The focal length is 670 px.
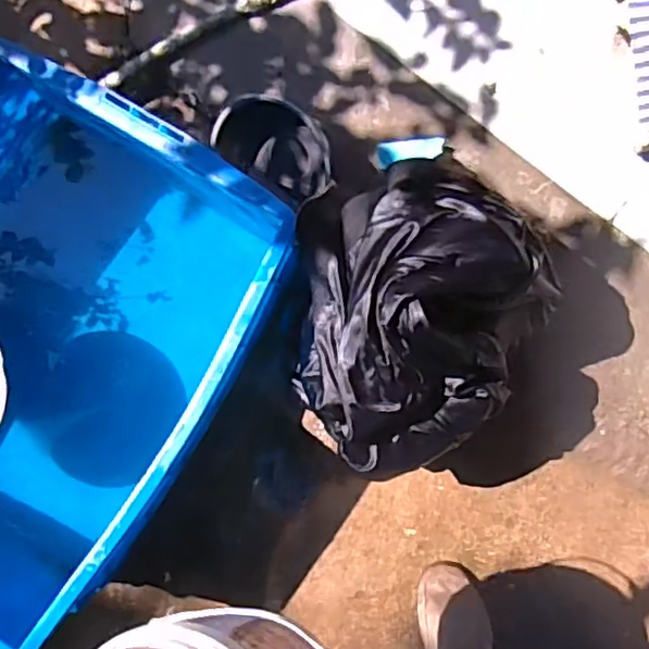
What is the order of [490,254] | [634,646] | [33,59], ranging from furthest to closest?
[634,646], [33,59], [490,254]

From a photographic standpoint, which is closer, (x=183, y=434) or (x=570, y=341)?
(x=183, y=434)

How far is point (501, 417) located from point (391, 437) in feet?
0.988

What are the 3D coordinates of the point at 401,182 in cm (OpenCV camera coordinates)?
(8.4, -15.1, 73.3)

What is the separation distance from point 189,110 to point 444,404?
2.123 ft

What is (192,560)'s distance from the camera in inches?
40.74

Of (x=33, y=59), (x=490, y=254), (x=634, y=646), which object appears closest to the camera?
(x=490, y=254)

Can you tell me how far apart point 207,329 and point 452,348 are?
0.456m

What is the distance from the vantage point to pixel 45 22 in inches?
42.49

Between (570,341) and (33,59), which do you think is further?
(570,341)

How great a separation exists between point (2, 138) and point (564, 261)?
2.628 feet

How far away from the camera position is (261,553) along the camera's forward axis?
103.5cm

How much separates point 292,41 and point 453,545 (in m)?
0.808

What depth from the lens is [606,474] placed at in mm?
995

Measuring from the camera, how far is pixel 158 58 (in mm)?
1059

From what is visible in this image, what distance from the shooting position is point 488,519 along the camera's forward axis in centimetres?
101.5

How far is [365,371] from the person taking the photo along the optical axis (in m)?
0.724

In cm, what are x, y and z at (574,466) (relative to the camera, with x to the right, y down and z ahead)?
(38.0, 21.8, 100.0)

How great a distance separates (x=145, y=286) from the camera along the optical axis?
1004mm

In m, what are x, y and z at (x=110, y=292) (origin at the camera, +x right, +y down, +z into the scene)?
(-0.314, -0.043, 1.005)

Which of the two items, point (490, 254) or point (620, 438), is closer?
point (490, 254)

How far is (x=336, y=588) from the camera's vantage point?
1.027 metres

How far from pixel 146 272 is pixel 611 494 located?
30.38 inches
